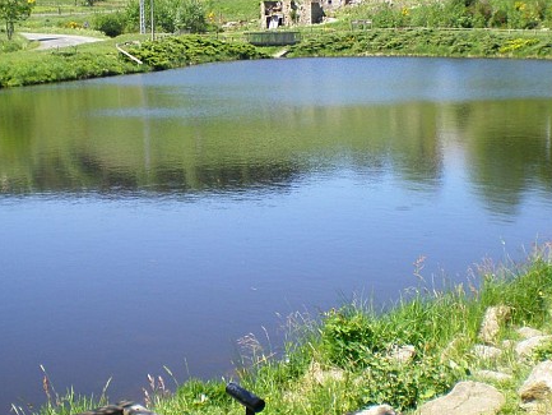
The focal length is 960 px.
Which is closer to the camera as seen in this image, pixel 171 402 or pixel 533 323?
pixel 171 402

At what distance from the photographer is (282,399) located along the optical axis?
772cm

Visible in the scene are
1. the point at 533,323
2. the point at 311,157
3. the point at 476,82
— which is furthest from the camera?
the point at 476,82

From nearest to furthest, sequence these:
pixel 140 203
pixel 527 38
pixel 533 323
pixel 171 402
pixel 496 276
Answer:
pixel 171 402 → pixel 533 323 → pixel 496 276 → pixel 140 203 → pixel 527 38

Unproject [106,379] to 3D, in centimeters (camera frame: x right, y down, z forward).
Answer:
(-169, 171, 950)

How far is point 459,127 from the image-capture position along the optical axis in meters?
26.6

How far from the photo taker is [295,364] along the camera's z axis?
28.6 feet

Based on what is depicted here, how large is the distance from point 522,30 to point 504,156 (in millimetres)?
43014

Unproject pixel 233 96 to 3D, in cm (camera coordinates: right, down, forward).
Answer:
(-156, -411, 3534)

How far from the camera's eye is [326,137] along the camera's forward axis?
25.0 metres

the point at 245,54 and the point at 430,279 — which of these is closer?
the point at 430,279

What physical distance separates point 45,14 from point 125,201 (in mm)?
64813

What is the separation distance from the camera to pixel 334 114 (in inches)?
1178

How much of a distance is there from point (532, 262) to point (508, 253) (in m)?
2.18

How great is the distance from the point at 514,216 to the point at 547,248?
123 inches

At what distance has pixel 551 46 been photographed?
5505cm

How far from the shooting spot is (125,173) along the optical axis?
20227 millimetres

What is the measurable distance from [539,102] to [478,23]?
34.1 metres

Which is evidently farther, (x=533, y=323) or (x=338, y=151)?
(x=338, y=151)

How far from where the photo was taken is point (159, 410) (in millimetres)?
7724

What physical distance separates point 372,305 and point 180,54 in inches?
1757

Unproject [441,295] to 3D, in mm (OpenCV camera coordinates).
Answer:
(1809, 959, 10495)

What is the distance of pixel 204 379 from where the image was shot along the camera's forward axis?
9301 mm
